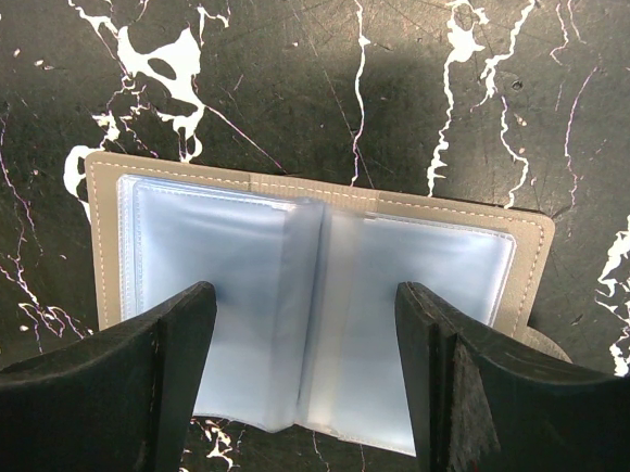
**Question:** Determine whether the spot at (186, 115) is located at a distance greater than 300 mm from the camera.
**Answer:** Nope.

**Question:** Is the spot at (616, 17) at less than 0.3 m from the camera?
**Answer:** Yep.

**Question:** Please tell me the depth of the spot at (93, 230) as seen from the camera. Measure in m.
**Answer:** 0.163

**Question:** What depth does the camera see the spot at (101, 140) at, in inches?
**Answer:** 5.9

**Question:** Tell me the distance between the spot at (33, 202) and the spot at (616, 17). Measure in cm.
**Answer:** 20.1

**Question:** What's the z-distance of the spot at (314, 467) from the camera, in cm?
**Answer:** 19.0

